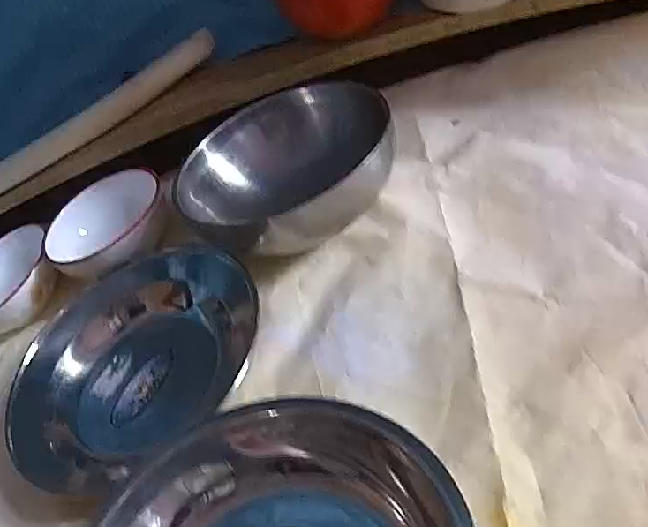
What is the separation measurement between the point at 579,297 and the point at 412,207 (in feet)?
0.36

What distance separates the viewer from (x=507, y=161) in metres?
0.36

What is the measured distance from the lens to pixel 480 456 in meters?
0.24

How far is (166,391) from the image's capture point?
32.7cm

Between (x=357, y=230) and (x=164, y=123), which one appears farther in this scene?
(x=164, y=123)

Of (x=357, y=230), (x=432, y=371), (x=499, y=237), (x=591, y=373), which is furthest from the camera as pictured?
(x=357, y=230)

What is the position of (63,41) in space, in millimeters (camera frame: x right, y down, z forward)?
(-177, -164, 417)

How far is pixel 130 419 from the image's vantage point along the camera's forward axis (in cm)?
32.3

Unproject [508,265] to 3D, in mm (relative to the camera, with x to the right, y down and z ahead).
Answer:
(87, -1, 303)

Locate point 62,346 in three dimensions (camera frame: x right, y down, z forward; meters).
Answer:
(-0.155, 0.044, 0.366)

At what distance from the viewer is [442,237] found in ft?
1.08

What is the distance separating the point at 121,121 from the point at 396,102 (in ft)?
0.59

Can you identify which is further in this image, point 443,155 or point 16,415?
point 443,155

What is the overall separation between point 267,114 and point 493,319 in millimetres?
193

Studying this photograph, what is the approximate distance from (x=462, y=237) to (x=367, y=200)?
51 mm

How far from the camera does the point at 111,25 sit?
42.2 cm

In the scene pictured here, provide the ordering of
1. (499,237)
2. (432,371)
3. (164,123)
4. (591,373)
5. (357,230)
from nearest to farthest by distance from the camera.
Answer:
(591,373) < (432,371) < (499,237) < (357,230) < (164,123)

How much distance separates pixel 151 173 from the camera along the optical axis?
42.7 cm

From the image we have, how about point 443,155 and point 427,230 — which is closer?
point 427,230

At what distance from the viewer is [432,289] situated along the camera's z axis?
0.31 m

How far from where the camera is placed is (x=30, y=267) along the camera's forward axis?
1.455 feet

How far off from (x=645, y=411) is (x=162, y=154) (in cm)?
35.7

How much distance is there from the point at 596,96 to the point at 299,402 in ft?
0.86
